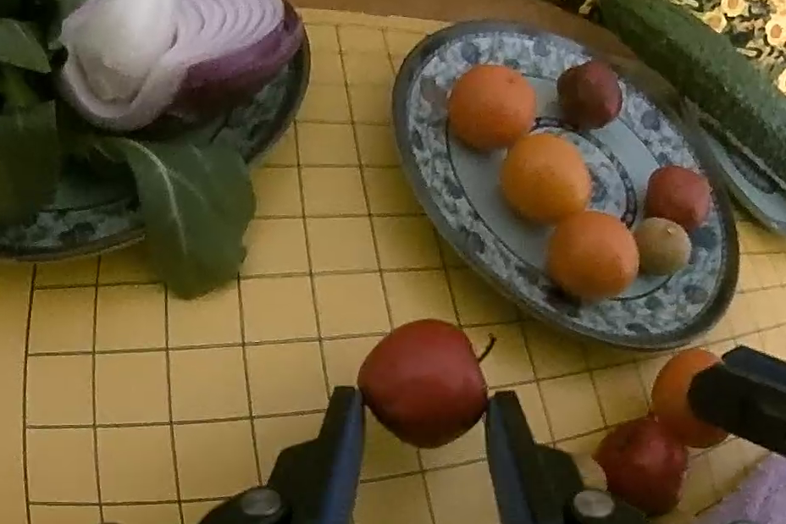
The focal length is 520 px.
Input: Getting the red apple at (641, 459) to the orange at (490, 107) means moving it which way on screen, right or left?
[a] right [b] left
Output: b
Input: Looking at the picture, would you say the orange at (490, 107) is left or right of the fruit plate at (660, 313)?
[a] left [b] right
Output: a
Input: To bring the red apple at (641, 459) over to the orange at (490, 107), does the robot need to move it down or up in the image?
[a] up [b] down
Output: a
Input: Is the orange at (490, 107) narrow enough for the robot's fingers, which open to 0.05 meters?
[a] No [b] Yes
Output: b
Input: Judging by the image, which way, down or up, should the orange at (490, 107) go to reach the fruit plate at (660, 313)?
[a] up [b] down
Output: b
